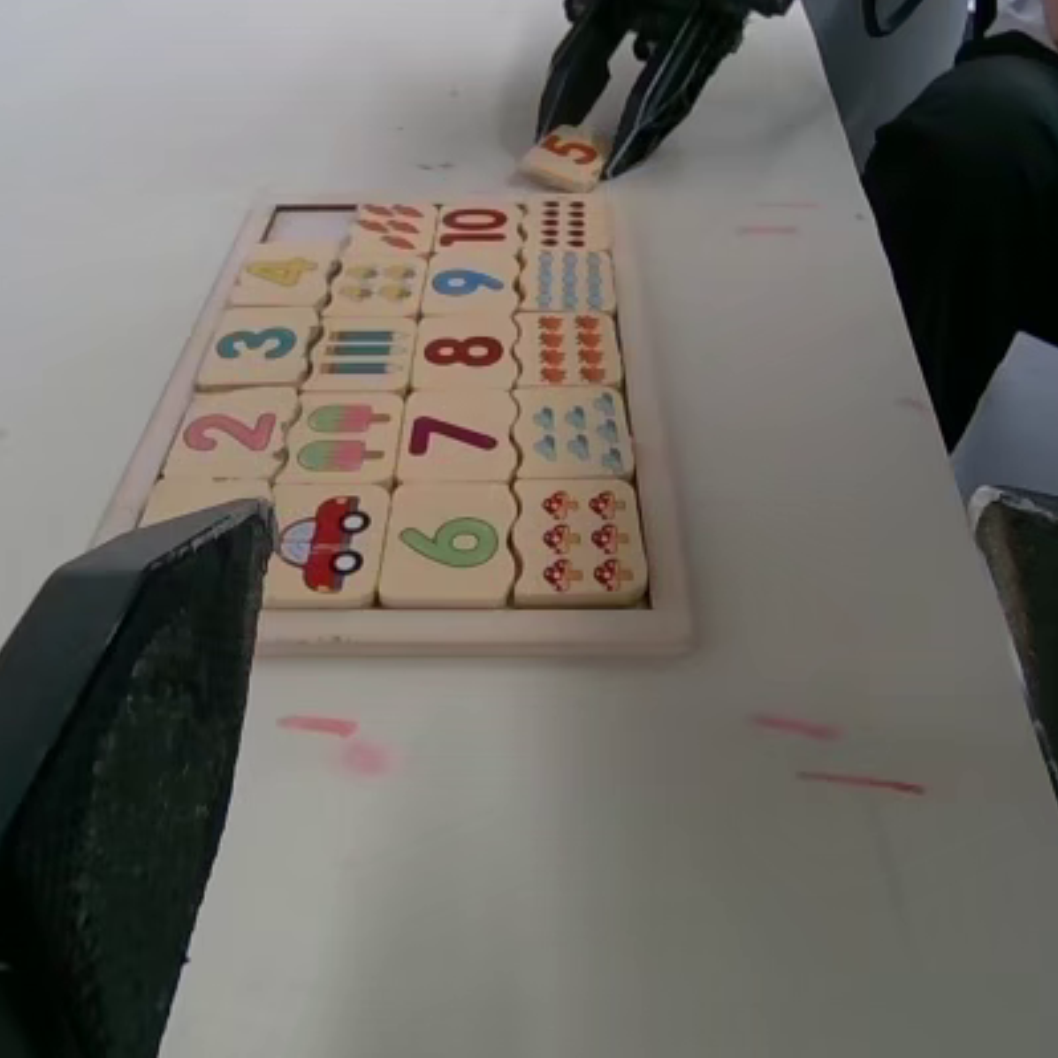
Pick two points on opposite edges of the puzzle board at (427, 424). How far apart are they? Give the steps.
True span ≈ 13.0 cm
Opposite edges: (152, 424), (664, 424)
Span in the image = 664 - 152 = 512 px
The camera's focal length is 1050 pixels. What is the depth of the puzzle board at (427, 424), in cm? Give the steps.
Depth = focal length * true span / span in the image = 1050 * 13.0 / 512 = 26.7 cm
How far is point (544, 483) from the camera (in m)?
0.247
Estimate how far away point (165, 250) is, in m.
0.341
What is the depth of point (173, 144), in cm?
40.7
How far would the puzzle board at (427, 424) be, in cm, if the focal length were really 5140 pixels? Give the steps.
Depth = focal length * true span / span in the image = 5140 * 13.0 / 512 = 130.5 cm
